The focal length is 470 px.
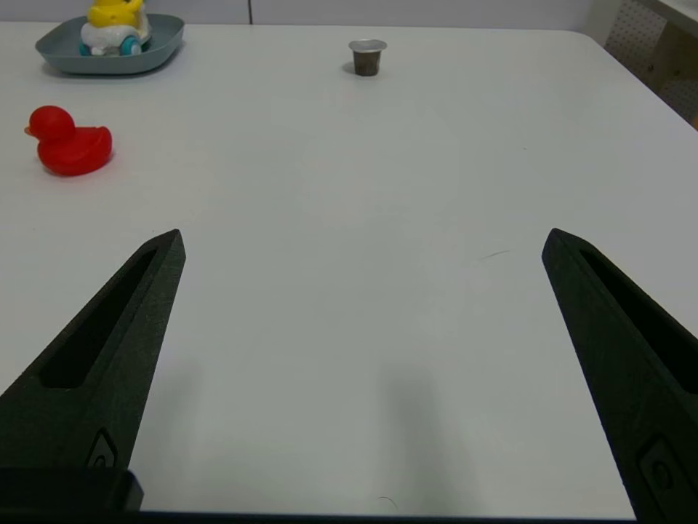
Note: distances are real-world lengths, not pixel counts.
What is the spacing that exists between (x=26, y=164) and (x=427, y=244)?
0.293 m

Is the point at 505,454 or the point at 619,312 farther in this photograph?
the point at 505,454

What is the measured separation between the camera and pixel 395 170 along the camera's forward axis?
0.339m

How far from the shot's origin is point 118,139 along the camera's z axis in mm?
360

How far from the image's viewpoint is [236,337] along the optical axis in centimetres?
22.5

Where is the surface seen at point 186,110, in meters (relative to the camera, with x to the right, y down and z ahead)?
(-0.140, -0.131, 0.398)

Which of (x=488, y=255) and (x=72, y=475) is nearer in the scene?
(x=72, y=475)

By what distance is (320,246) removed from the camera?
0.904 ft

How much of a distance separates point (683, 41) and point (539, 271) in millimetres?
720

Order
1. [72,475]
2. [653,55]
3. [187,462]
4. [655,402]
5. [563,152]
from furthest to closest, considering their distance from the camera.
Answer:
1. [653,55]
2. [563,152]
3. [187,462]
4. [655,402]
5. [72,475]

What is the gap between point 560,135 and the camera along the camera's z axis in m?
0.385

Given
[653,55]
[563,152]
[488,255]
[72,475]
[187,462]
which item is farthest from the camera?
[653,55]

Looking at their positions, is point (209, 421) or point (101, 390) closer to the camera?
point (101, 390)

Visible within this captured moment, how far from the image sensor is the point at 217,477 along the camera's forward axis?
176mm

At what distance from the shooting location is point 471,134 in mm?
383

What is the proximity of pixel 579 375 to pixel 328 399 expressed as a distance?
11.4 cm

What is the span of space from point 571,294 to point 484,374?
0.119 m

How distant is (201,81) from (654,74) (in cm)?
76.7

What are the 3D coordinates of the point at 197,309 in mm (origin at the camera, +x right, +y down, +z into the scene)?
(-78, 24, 236)

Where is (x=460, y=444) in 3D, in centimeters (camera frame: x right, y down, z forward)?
(4.5, 7.3, 19.1)

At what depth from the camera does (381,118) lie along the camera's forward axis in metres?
0.397

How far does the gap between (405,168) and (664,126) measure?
0.234m

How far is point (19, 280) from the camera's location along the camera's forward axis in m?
0.245
